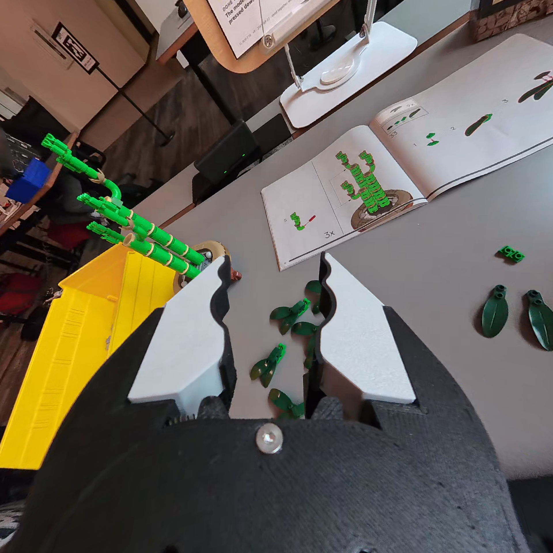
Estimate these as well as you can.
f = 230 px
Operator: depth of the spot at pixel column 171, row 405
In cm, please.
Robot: Around 6.1 centimetres.
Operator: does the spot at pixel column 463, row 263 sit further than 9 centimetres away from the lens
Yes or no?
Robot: Yes.
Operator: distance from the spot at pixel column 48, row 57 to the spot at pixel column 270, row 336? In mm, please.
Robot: Around 7633 millimetres.
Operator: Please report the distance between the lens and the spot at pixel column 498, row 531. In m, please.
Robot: Around 0.041 metres.
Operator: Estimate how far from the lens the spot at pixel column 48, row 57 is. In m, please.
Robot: Around 4.592 metres.
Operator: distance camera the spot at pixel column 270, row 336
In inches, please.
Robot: Around 11.7 inches.
